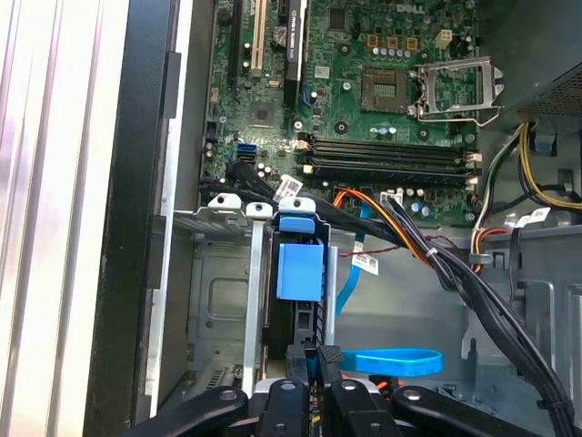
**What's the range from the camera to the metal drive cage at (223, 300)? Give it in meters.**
0.318 m.

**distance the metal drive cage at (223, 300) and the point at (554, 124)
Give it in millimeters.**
334 mm.

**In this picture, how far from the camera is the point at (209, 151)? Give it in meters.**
0.311 m.

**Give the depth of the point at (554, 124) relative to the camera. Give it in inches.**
12.5 in.

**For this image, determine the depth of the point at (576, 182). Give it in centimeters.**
33.6 cm.

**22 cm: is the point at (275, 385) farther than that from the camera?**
No.

